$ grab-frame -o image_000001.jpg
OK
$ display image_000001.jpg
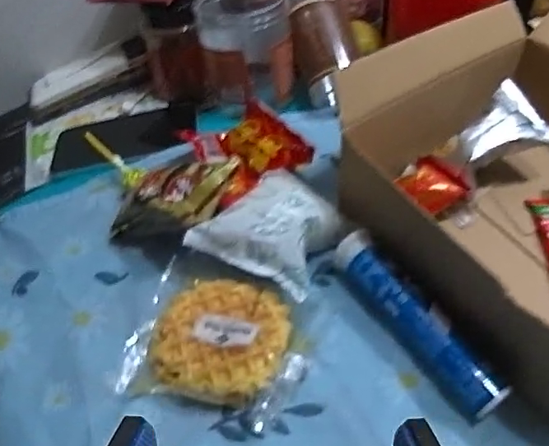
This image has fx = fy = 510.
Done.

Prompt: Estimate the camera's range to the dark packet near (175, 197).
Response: Somewhere near 353mm.

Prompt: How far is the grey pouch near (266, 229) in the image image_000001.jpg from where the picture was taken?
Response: It's roughly 317mm from the lens.

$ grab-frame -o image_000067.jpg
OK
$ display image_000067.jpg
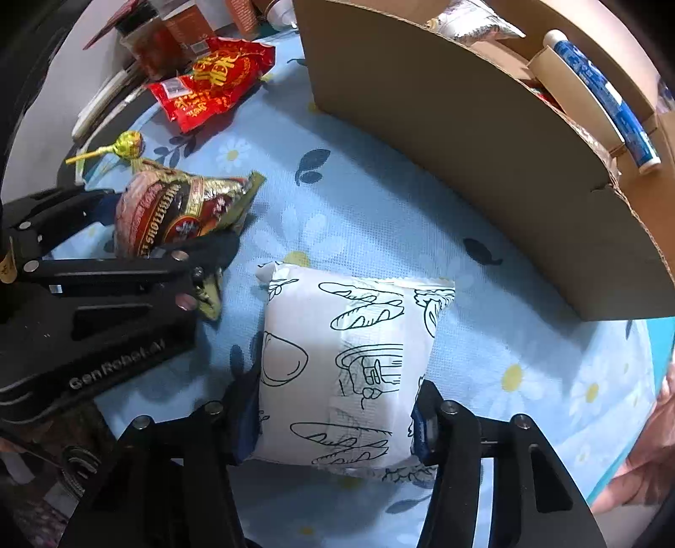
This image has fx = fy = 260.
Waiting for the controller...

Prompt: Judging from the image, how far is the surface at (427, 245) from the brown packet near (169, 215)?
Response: It's about 125mm.

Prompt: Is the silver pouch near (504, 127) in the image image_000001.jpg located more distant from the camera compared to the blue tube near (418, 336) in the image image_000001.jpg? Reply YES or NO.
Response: YES

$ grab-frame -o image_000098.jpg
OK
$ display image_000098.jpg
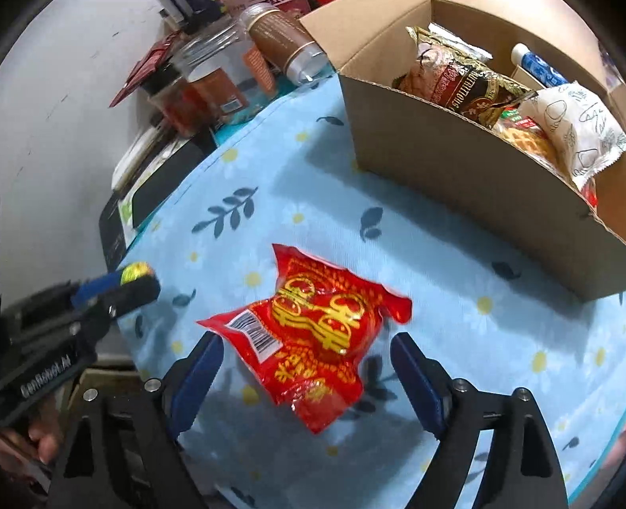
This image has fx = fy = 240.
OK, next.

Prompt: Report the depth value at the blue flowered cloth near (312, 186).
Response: I'd estimate 185mm.

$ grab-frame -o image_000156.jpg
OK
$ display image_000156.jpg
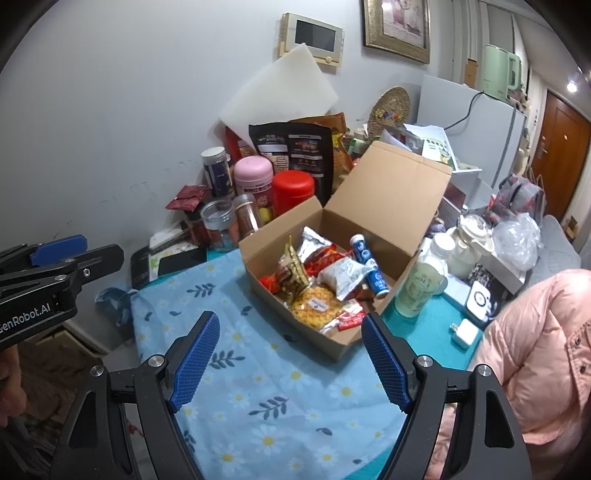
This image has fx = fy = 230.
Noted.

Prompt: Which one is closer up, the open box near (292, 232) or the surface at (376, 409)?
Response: That would be the surface at (376, 409).

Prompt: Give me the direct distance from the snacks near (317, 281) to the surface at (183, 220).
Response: It's about 424mm.

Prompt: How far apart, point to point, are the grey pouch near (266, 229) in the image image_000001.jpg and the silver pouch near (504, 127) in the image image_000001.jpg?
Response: approx 203mm

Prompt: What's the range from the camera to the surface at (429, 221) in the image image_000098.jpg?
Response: Roughly 152mm from the viewpoint.

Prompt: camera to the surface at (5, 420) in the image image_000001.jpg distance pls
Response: It's roughly 291mm from the lens.

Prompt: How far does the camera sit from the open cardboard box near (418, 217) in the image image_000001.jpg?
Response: 280mm.

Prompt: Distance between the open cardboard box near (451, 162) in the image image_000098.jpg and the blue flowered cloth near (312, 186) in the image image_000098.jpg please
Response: I'd say 106mm.

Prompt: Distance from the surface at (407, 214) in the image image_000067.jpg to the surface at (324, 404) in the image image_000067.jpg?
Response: Straight line: 99mm.

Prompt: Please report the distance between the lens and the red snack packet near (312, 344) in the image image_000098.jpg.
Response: The red snack packet near (312, 344) in the image image_000098.jpg sits about 123mm away.

